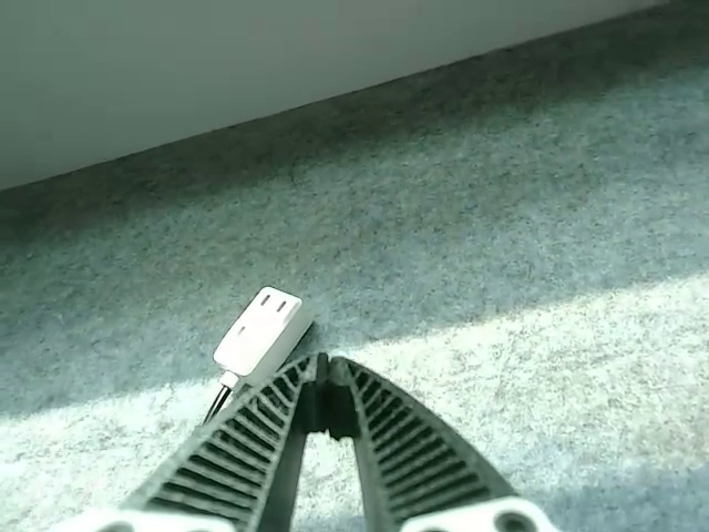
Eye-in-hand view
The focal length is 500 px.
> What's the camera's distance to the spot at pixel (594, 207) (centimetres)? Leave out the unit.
28.3
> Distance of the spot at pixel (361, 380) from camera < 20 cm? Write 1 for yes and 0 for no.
1
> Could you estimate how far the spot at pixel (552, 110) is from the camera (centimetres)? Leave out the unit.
35.3
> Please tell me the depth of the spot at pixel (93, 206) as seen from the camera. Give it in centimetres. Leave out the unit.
43.3
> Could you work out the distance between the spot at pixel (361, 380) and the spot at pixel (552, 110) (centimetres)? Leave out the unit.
30.7
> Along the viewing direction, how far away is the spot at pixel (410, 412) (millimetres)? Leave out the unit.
104
